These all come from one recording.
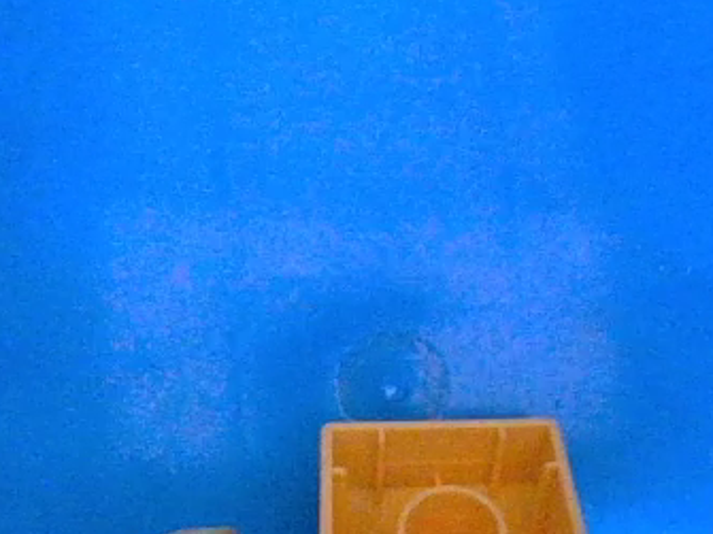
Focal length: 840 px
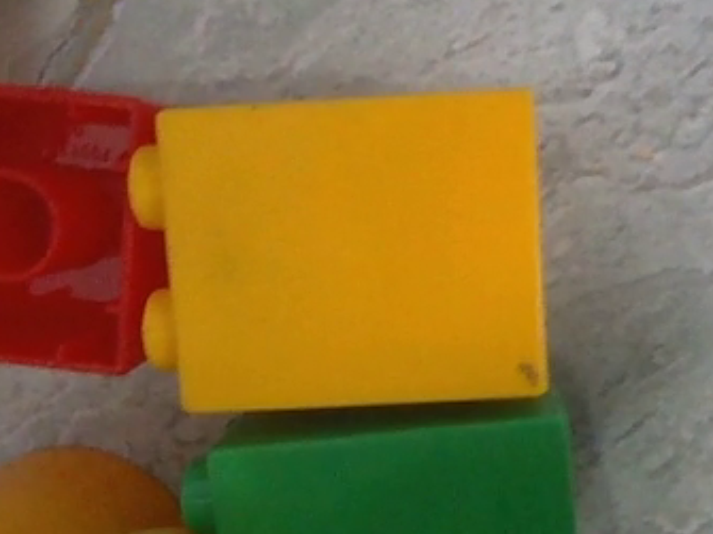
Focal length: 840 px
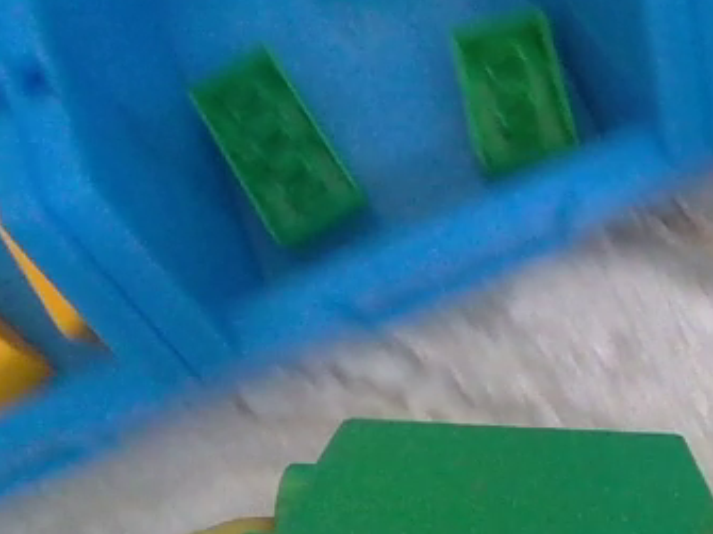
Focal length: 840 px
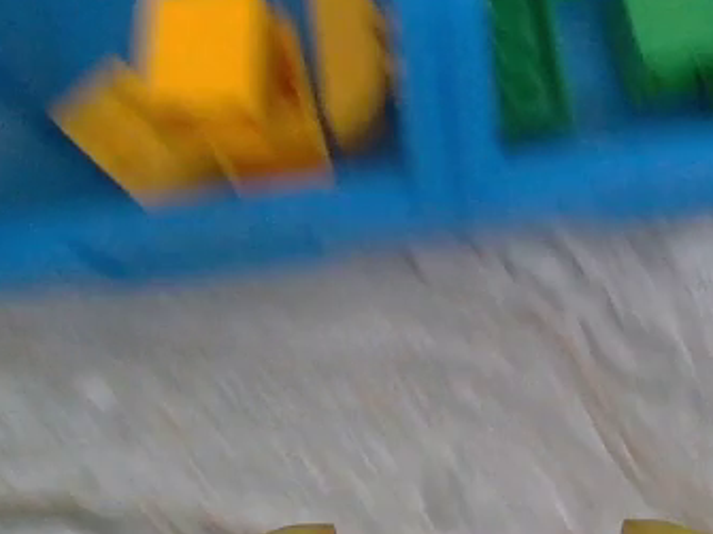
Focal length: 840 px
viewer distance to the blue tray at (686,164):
24 centimetres.
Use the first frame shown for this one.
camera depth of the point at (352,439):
10 centimetres.
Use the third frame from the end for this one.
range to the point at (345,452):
9 centimetres.
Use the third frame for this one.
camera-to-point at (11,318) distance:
31 centimetres.
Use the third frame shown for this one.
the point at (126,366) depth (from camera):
24 centimetres.
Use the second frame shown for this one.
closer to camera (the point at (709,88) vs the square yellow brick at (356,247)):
The square yellow brick at (356,247).
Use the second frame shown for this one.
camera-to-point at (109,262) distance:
11 centimetres.
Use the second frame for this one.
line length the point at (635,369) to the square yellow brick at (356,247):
5 centimetres.
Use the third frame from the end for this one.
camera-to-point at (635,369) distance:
11 centimetres.
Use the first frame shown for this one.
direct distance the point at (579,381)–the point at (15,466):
8 centimetres.
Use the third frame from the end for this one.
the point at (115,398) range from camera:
12 centimetres.
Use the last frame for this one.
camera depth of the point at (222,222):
25 centimetres.
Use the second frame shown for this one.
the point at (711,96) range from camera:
11 centimetres.
